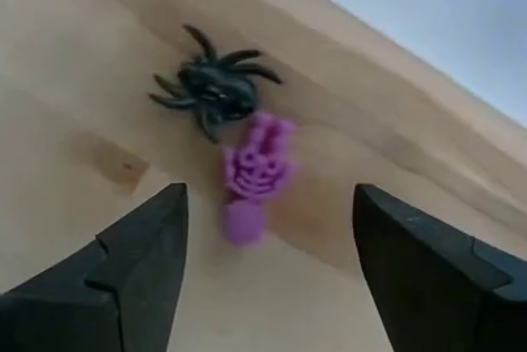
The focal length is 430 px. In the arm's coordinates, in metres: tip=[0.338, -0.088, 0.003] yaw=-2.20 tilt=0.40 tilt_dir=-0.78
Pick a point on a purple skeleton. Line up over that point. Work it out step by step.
Purple skeleton: at (253, 172)
Where the gripper would land: (277, 206)
Error right in the picture ≈ -0.006 m
Error up in the picture ≈ 0.009 m
Picture right, in the arm's axes = (cos(yaw), sin(yaw)) = (cos(-2.20), sin(-2.20)) = (-0.589, -0.808)
Picture up, in the arm's axes = (-sin(yaw), cos(yaw)) = (0.808, -0.589)
Move = error right × picture right + error up × picture up = -0.006 × (-0.589, -0.808) + 0.009 × (0.808, -0.589) = (0.011, 0.000) m
Target = tip + move = (0.338, -0.088) + (0.011, 0.000) = (0.349, -0.088) m
Distance to move = √(0.011² + 0.000²) = 0.011 m
Lined up before moving (within 0.02 m)? 0.011 < 0.02, so yes
